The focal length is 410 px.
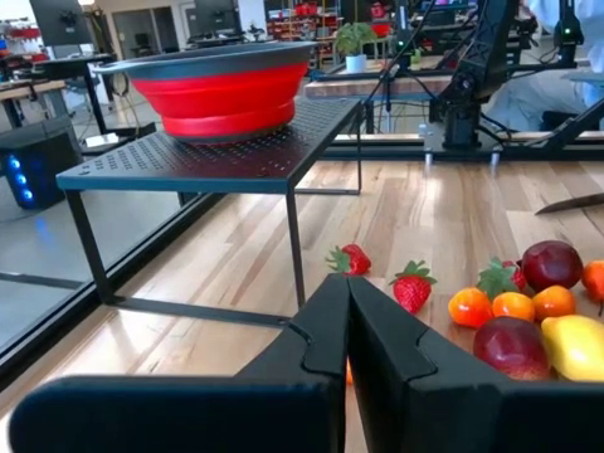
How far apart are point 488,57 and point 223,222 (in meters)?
0.48

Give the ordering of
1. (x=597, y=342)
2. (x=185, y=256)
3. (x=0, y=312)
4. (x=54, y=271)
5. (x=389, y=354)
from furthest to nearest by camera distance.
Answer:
(x=54, y=271) > (x=0, y=312) > (x=185, y=256) > (x=597, y=342) > (x=389, y=354)

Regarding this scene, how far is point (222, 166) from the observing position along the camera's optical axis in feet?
1.14

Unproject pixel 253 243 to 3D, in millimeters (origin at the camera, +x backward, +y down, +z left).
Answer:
(-518, 22, 61)

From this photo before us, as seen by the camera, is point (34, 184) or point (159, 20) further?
point (159, 20)

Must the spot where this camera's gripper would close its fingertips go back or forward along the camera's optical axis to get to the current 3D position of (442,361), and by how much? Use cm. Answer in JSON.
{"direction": "back", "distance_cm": 4.7}

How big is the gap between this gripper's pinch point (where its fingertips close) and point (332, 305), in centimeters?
2.5

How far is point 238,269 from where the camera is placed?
1.520 ft

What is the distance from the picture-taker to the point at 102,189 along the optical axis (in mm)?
353

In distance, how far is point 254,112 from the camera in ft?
1.29

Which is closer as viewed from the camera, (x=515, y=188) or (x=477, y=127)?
(x=515, y=188)

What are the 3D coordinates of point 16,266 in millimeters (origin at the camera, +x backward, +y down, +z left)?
(-2318, 226, 1616)

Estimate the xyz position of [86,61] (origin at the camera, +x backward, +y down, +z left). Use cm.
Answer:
(-326.8, -132.0, 172.0)

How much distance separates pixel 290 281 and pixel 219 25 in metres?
4.16

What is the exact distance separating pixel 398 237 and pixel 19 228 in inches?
122.05

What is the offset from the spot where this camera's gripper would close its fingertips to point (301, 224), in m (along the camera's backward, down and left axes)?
(-0.450, -0.023, 0.013)

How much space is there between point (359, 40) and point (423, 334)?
2.42 metres

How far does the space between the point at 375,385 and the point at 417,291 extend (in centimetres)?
30.0

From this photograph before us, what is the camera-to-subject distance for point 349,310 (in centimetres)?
8.6

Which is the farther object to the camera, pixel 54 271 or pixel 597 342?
pixel 54 271

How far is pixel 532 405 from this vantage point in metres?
0.03

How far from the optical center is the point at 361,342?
0.275 feet

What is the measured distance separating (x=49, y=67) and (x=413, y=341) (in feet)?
12.55

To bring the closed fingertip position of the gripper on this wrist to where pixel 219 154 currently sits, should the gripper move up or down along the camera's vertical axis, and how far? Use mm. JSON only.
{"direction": "up", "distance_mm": 88}

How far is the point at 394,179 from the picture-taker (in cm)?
68.7

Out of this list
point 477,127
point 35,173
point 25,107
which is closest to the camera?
point 477,127

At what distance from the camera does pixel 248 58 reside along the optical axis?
1.146 ft
